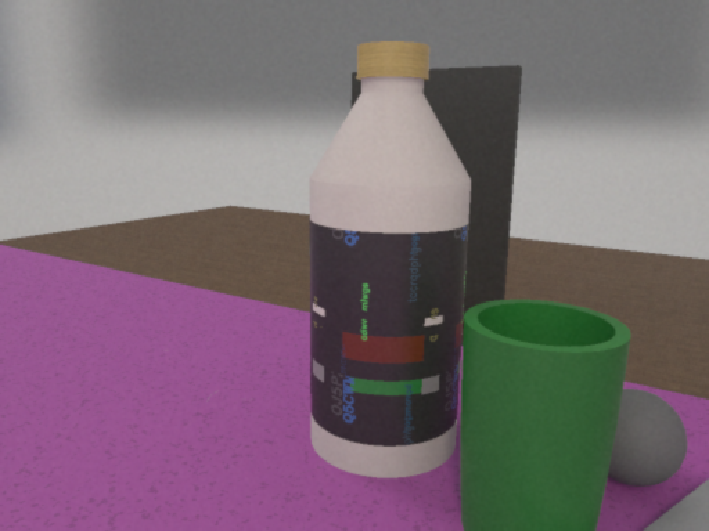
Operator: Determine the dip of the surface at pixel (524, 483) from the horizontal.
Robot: 87 degrees
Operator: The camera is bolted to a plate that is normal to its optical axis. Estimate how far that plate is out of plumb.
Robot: 14 degrees
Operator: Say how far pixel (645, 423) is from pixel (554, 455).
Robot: 3 inches
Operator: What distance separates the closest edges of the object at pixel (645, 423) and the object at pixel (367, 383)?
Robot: 2 inches
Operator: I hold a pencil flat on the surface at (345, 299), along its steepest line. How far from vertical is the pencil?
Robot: 0 degrees
